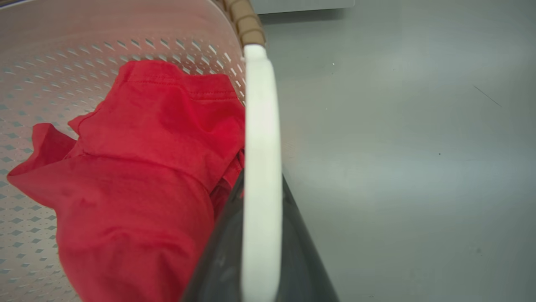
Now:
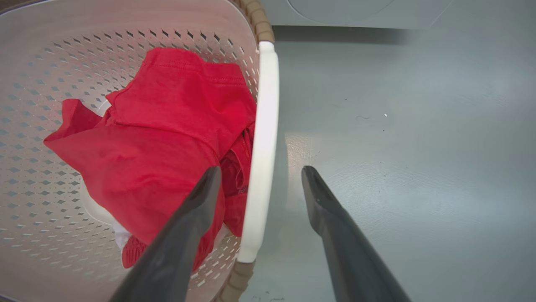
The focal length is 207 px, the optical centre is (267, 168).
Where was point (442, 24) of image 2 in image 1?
out of view
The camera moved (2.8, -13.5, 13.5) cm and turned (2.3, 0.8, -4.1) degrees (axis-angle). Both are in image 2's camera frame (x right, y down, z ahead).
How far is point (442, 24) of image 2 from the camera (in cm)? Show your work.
Match in image 1: out of view, so can't triangulate
Depth ≈ 25.5 cm
